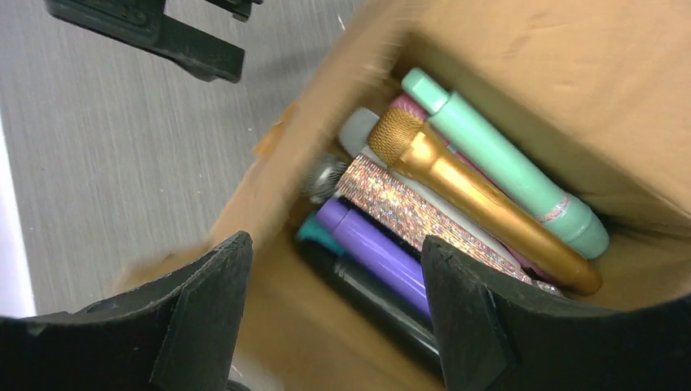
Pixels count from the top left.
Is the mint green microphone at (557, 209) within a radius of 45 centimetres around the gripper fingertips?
yep

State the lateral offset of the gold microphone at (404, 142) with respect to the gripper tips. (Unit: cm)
right: 4.6 centimetres

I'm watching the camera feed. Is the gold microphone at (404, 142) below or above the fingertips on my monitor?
above

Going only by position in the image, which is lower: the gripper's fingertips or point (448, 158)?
the gripper's fingertips

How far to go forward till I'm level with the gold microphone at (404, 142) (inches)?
approx. 4.4 inches

